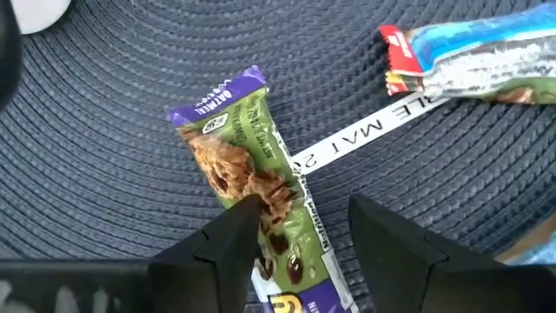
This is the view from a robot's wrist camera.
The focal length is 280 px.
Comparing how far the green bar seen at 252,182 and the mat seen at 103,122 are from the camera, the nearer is the green bar.
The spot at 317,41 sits 11.8 cm from the camera.
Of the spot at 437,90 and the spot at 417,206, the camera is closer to the spot at 437,90.
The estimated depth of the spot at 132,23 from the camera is 12.6 cm.
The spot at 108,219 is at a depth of 12.4 cm.
